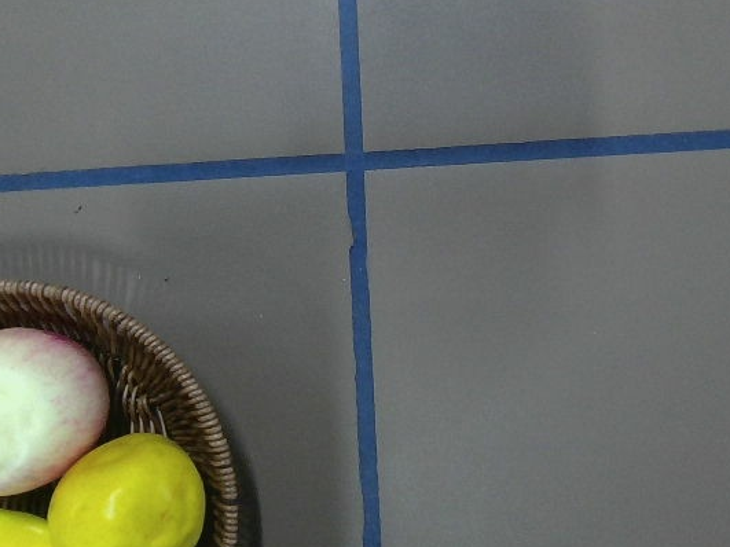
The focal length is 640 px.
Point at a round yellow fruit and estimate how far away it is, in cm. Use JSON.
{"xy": [128, 507], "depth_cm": 27.8}
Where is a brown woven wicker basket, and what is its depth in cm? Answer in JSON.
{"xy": [158, 397], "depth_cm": 34.6}
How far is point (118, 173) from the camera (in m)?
0.36
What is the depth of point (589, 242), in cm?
34.1
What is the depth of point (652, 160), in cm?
33.8
